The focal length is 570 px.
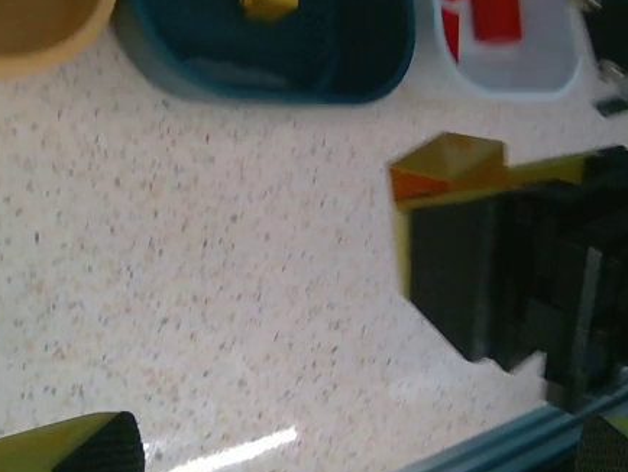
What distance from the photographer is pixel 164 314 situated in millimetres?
314

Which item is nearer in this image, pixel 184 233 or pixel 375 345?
pixel 184 233

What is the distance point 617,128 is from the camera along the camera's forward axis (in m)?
0.566

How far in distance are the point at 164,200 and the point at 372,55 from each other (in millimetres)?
152

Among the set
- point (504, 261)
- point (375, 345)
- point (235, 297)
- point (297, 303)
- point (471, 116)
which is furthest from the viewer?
point (471, 116)

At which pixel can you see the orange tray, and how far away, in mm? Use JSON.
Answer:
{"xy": [6, 57], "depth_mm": 217}

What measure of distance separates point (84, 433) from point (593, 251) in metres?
0.120

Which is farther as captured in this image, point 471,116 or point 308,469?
point 471,116

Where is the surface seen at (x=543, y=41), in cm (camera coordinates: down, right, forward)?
(-15.8, 18.6, 44.3)

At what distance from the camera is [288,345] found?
1.164 ft

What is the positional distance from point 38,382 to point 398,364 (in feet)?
0.757

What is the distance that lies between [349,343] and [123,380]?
0.146 metres

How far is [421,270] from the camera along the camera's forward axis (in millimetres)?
199

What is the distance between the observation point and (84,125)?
29.4 centimetres

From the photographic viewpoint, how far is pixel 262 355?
345 mm

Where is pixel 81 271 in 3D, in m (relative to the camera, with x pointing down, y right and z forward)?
(0.018, -0.117, 0.292)

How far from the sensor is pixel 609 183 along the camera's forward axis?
0.165 meters

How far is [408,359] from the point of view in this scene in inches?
16.06
